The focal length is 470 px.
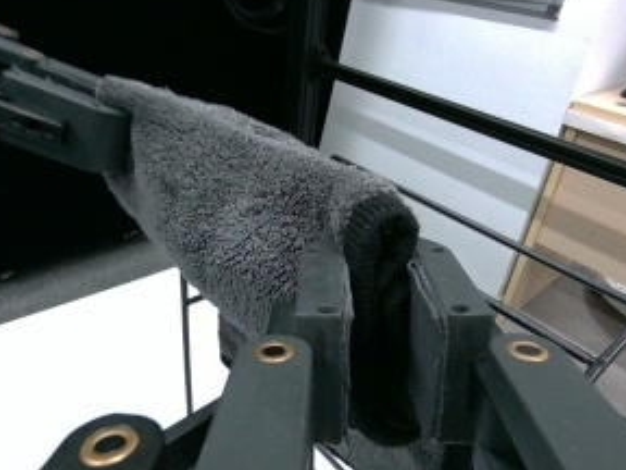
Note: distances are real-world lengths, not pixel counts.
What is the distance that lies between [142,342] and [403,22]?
1.354 meters

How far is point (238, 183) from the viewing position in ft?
0.449

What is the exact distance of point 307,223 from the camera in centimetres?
11.3

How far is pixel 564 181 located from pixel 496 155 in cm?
20.3

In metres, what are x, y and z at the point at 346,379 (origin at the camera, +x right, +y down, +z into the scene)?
(0.006, 0.024, 0.078)

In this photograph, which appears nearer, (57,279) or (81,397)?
(81,397)

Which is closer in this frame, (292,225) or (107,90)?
(292,225)

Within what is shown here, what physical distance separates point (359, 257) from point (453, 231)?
1.559 m

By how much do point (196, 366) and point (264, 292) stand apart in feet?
1.308

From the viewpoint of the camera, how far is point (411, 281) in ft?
0.308

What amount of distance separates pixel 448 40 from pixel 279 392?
1.525m

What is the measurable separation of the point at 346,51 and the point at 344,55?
1.7 cm

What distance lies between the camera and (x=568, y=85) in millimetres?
1193

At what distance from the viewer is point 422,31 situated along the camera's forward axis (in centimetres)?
145.9

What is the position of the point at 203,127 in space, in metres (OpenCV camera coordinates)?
(-0.037, -0.036, 0.161)

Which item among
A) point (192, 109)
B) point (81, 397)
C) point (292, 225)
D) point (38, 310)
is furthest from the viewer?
point (38, 310)

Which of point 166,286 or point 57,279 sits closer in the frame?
point 166,286

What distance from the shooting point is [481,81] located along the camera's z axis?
1359mm

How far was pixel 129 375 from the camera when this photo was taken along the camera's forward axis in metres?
0.467

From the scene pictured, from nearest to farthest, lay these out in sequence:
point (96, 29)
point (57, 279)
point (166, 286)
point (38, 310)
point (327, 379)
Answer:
point (327, 379) < point (166, 286) < point (96, 29) < point (38, 310) < point (57, 279)

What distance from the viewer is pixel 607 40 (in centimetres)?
118.8

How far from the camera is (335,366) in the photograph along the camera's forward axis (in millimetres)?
76

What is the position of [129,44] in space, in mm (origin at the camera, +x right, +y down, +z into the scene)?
(-481, -499, 1264)
